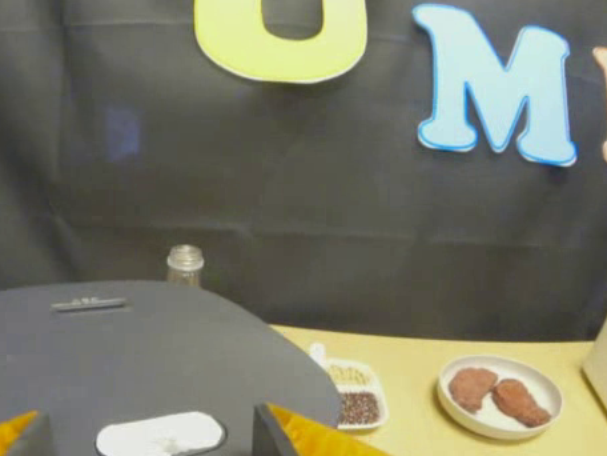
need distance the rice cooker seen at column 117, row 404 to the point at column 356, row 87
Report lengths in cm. roughly 67.9 centimeters
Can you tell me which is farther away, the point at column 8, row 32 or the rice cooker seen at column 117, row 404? My answer is the point at column 8, row 32.
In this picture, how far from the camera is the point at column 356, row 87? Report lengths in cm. 70.0 centimeters from the camera.
